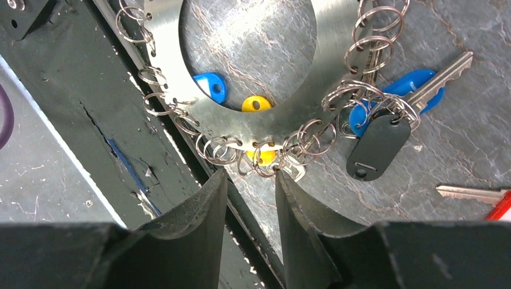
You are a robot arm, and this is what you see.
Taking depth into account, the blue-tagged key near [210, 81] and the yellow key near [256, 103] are 3.4 cm apart.
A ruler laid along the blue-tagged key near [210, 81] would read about 2.2 cm.
